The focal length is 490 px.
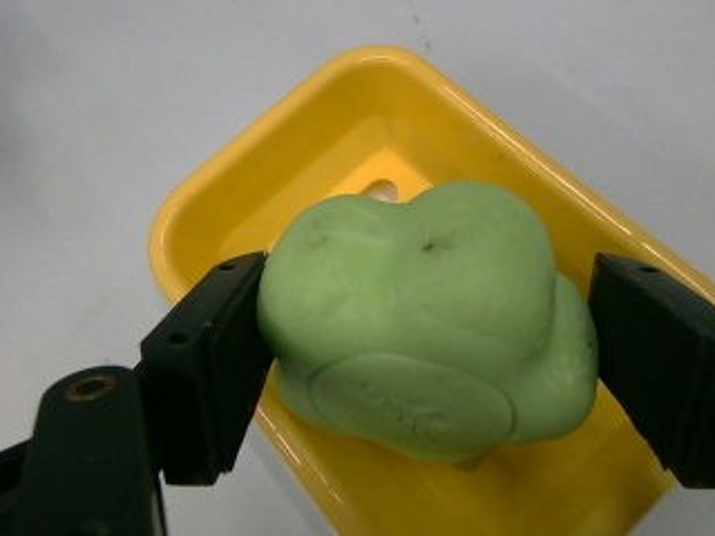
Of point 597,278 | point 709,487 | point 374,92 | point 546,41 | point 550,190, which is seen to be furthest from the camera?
point 546,41

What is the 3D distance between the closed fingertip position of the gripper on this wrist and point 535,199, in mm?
38

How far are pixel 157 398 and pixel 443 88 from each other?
0.331 ft

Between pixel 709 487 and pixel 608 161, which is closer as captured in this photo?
pixel 709 487

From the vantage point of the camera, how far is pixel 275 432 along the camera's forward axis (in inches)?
4.31

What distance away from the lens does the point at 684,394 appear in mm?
67

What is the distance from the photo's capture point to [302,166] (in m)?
0.15

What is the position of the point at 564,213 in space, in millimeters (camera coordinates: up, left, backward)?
(13, -50, -114)

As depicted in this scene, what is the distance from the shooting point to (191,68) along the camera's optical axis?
19.8 cm

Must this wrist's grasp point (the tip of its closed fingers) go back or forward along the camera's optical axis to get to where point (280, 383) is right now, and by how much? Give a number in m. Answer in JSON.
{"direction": "back", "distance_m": 0.024}

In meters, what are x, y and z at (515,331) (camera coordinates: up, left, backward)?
(-0.009, -0.022, -0.067)

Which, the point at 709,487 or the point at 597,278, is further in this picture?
the point at 597,278

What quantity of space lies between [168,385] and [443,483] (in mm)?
81

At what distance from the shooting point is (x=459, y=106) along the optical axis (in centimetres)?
12.5

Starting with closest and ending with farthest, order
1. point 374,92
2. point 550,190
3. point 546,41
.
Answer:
point 550,190, point 374,92, point 546,41

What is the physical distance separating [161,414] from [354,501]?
0.05m

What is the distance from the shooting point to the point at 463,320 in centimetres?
6.6

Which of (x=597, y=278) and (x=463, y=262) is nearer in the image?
(x=463, y=262)

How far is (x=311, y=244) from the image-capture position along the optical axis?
0.08 meters

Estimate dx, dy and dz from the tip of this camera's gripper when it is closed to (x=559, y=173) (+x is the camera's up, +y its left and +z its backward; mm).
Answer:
(29, -32, -1)

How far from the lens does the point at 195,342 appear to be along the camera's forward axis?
0.07 m

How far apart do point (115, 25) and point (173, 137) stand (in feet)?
0.23

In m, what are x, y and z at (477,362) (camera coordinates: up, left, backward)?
(-0.014, -0.017, -0.069)

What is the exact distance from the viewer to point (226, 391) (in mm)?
75

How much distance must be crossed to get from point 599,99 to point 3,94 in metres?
0.24

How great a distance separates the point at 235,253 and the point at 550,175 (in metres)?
0.09

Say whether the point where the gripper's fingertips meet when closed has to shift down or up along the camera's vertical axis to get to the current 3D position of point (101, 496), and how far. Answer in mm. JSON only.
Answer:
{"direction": "down", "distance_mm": 17}
